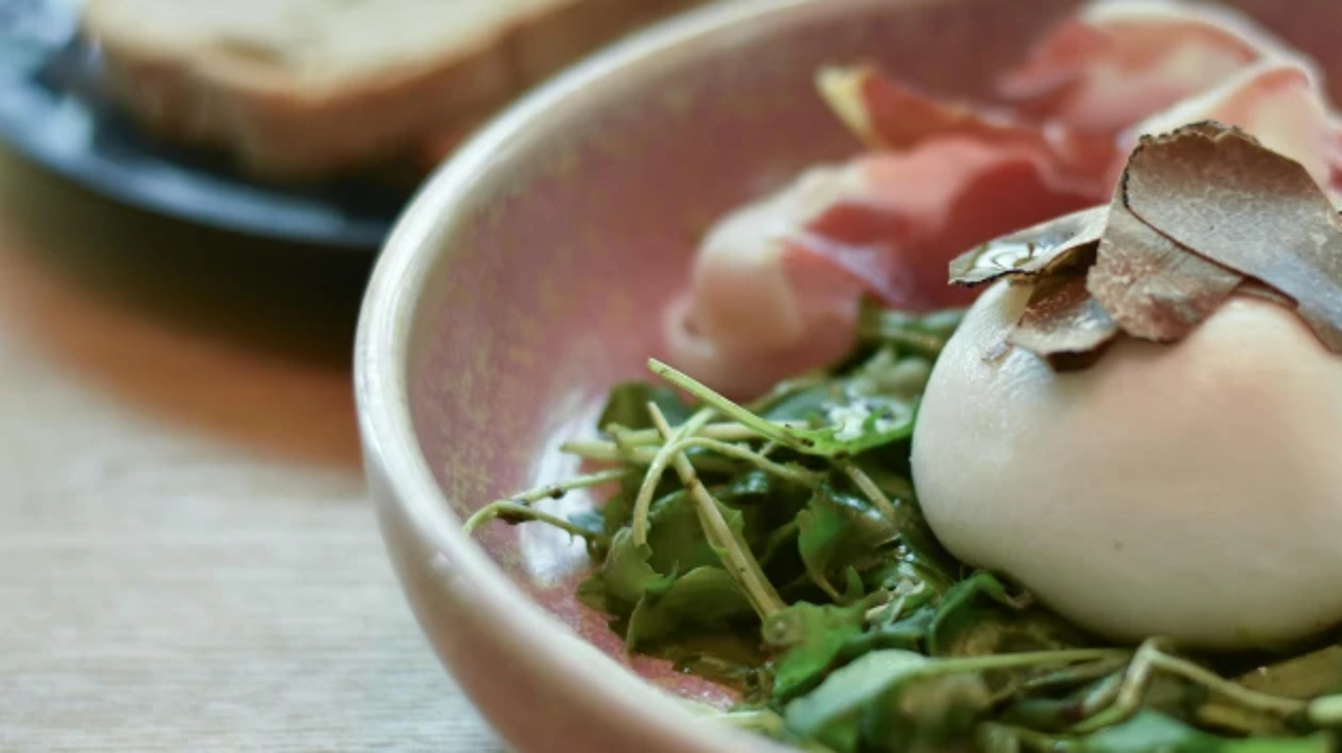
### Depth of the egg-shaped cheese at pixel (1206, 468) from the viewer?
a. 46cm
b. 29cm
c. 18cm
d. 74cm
b

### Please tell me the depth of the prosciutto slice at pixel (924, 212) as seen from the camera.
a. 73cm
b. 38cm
b

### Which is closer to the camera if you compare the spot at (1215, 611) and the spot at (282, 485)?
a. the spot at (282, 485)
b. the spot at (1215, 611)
b

